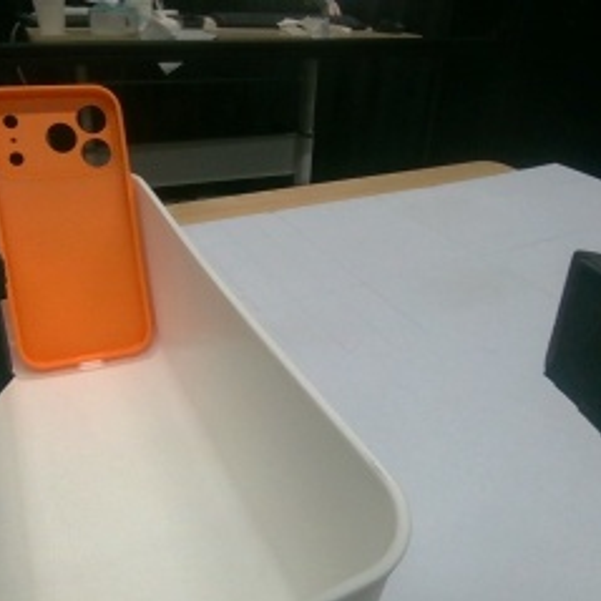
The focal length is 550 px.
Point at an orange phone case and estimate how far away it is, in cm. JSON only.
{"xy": [66, 230], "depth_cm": 31.1}
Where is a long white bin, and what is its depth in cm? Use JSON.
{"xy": [272, 416], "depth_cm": 19.2}
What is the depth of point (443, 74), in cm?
143.8
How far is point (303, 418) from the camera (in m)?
0.17
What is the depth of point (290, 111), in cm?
195.6
